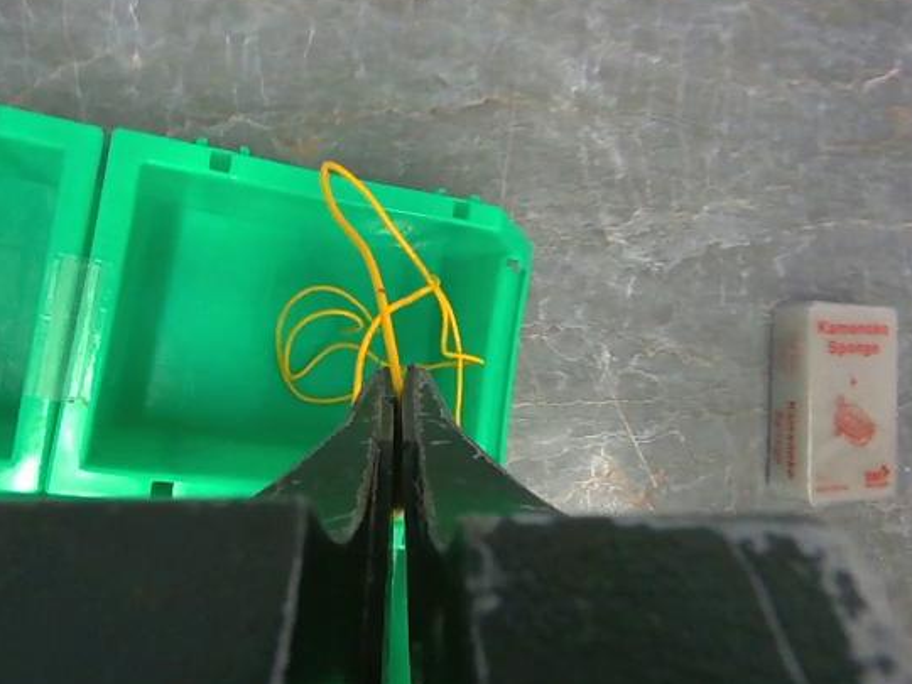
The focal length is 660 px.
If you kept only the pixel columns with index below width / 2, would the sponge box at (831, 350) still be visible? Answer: no
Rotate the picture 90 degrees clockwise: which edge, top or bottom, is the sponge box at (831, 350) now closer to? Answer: bottom
